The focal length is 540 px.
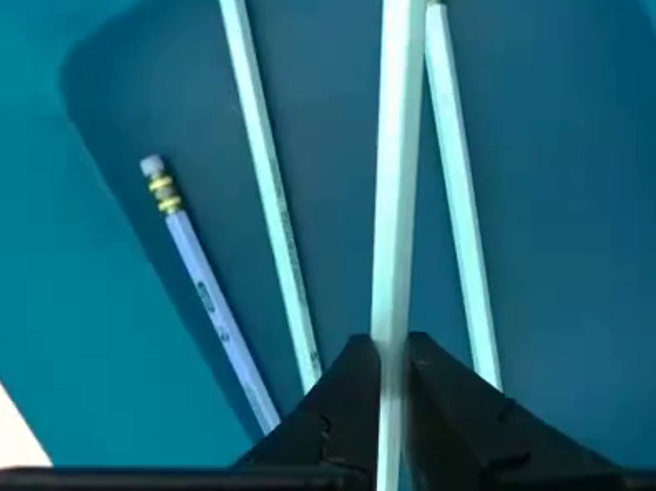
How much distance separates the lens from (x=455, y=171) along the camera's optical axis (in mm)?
158

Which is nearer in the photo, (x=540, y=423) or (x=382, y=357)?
(x=540, y=423)

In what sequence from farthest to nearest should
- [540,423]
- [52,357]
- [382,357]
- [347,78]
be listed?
[347,78]
[52,357]
[382,357]
[540,423]

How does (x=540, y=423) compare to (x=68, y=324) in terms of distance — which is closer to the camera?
(x=540, y=423)

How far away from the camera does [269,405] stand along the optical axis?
18.2 cm

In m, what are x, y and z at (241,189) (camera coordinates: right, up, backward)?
(-0.027, 0.018, -0.171)

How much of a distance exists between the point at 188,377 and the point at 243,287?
0.112 ft

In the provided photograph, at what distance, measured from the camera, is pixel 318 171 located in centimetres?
16.6

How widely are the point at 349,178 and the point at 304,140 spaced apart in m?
0.018

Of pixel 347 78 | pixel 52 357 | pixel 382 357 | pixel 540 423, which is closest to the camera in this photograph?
pixel 540 423

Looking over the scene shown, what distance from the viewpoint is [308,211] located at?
0.556 feet

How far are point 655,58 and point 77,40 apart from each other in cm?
16.6

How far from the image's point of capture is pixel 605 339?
164mm

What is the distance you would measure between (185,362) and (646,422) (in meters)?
0.149

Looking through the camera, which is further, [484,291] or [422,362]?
[484,291]

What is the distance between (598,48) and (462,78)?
36 millimetres

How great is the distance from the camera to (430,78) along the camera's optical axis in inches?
6.04

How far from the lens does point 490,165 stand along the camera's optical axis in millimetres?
158

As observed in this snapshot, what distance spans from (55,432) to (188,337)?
58mm

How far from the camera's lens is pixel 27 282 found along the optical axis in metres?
0.137

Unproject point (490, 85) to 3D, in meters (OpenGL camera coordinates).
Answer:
(0.046, 0.045, -0.153)

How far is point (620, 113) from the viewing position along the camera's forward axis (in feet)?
0.488

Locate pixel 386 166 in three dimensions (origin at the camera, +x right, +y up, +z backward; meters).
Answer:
(0.010, 0.013, -0.093)
